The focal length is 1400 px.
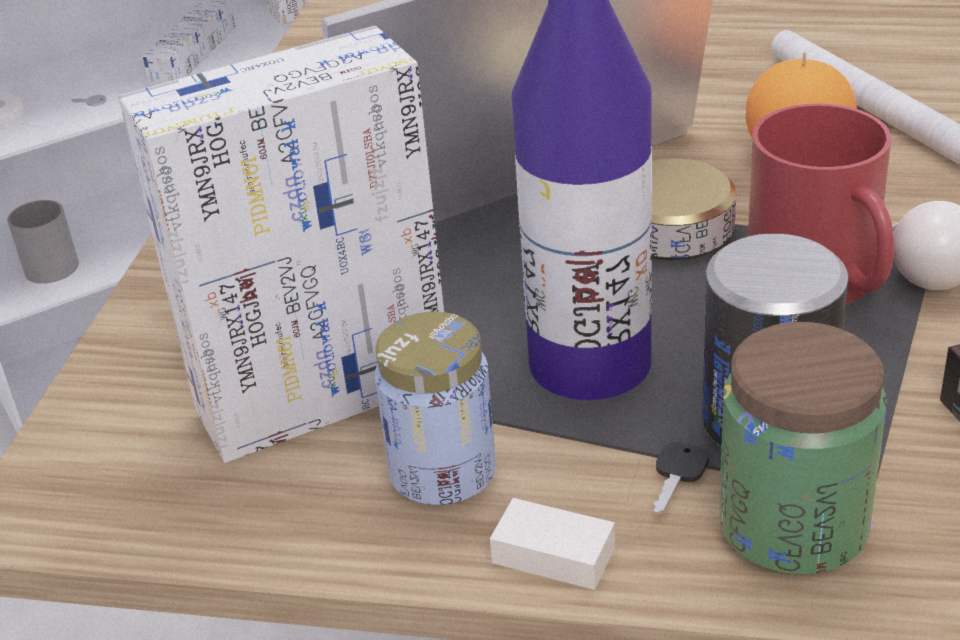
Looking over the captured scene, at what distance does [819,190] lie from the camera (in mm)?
845

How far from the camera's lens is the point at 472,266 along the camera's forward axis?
0.963 metres

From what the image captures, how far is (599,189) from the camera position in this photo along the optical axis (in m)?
0.752

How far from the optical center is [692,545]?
2.428 ft

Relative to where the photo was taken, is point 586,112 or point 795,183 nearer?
point 586,112

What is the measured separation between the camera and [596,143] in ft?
2.412

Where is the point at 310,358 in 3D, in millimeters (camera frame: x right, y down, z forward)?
(-98, 22, 804)

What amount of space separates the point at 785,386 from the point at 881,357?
0.696 feet

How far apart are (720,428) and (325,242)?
0.797 ft

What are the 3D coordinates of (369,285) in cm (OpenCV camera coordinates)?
(-6.3, -2.0, 79.7)

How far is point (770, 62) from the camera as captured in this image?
118.4cm

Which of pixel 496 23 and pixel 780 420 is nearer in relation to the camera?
pixel 780 420

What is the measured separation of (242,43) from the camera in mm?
1977

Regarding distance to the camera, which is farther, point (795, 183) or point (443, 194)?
point (443, 194)

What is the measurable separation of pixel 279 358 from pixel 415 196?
0.120 m

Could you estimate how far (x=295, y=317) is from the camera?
785 mm
